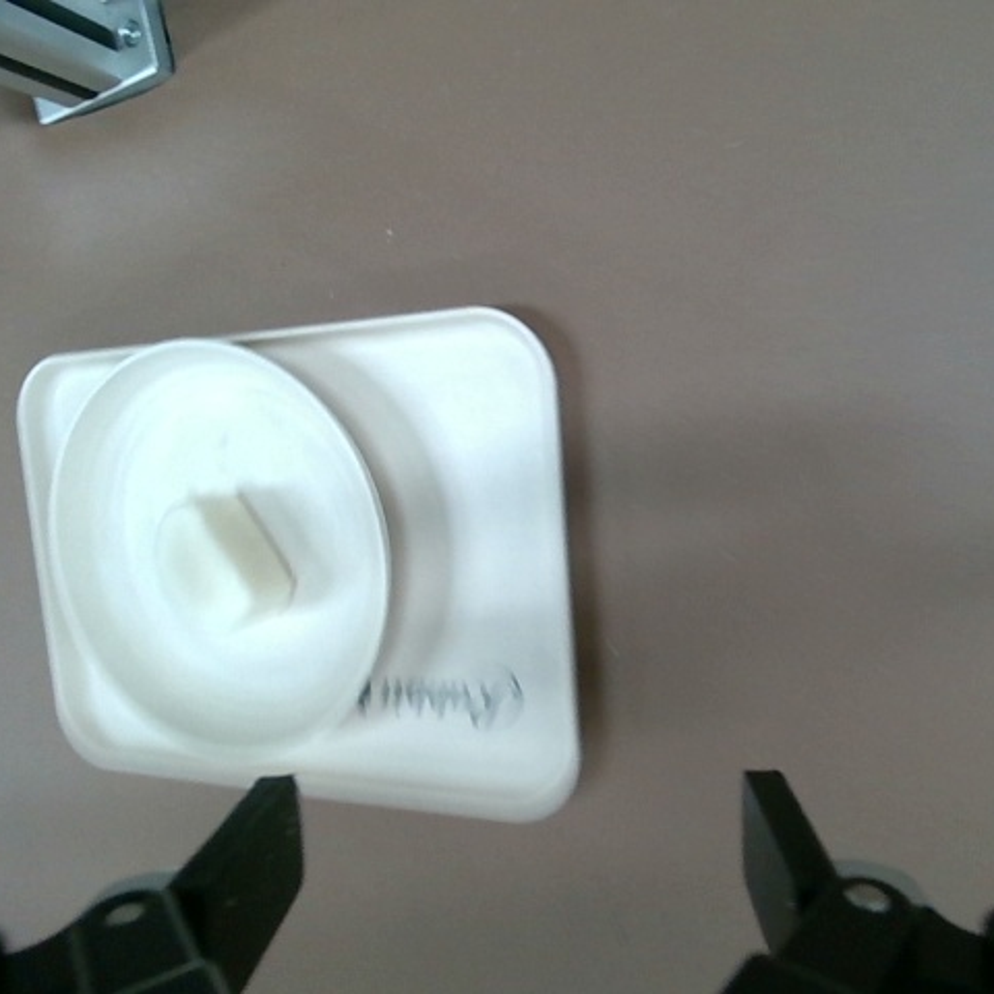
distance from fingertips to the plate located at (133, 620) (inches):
13.7
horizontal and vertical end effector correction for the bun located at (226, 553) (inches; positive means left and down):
[5.7, -0.5]
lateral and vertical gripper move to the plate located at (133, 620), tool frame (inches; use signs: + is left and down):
[8.8, 1.4]
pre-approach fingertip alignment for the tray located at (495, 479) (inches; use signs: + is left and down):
[0.8, -1.9]
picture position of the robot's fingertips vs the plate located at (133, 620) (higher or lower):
lower
